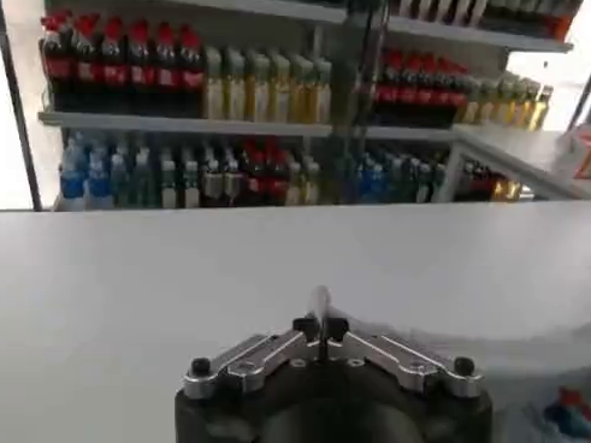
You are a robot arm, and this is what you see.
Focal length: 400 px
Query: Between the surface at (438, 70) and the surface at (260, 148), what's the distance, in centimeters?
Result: 70.9 cm
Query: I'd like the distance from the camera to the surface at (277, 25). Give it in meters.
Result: 1.507 m
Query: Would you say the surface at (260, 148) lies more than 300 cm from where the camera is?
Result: no
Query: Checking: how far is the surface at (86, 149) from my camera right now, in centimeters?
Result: 133.6 cm
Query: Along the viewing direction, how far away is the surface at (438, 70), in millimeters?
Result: 1448 mm
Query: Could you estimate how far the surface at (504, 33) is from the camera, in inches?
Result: 58.0 in
